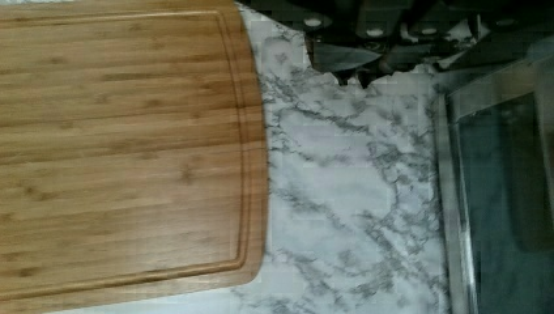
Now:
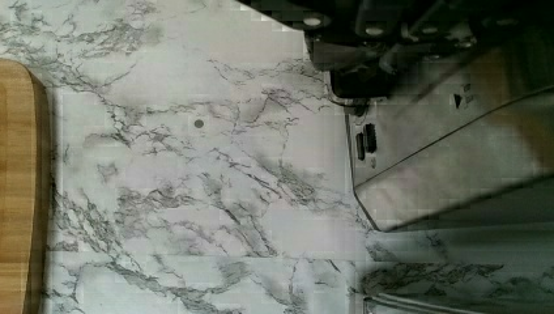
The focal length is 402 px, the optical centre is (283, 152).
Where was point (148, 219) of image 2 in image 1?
[308, 82]
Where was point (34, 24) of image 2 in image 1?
out of view
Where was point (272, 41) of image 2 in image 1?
out of view
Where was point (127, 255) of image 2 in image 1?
[301, 103]
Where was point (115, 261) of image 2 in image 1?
[296, 106]
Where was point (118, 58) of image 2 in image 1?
out of view
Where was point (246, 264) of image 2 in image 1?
[366, 102]
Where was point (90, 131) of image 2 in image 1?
[265, 37]
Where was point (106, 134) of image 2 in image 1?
[274, 37]
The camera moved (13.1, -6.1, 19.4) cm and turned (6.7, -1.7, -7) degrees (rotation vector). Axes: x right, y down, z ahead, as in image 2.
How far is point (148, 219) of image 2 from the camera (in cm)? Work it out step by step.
In image 1: (308, 82)
Lens distortion: small
Corrected for the turn = (308, 82) rotated by (-6.7, 1.7, 7) degrees = (325, 134)
Parallax in x = 325 − 148 = 177 px
Pixels from centre = 325 − 283 = 42 px
Depth = (focal length × move right − pixels from centre × move ahead) ÷ parallax = (402 × 13.1 − 42 × 19.4) ÷ 177 = (5266.2 − 814.8) ÷ 177 = 4451.4 ÷ 177 = 25.1 cm
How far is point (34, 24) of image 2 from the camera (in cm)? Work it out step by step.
In image 1: out of view, so can't triangulate
Depth ≈ 27.8 cm
